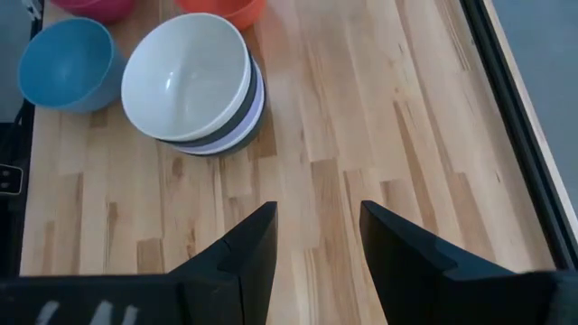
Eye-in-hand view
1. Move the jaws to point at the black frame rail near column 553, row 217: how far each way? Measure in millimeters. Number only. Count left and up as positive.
-314, -137
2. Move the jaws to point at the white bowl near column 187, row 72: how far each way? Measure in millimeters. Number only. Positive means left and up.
+152, +32
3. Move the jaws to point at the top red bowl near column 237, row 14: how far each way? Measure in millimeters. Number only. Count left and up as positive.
+93, +108
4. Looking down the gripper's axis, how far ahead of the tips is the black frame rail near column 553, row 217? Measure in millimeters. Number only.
223
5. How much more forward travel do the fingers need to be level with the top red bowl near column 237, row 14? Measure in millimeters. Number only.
372
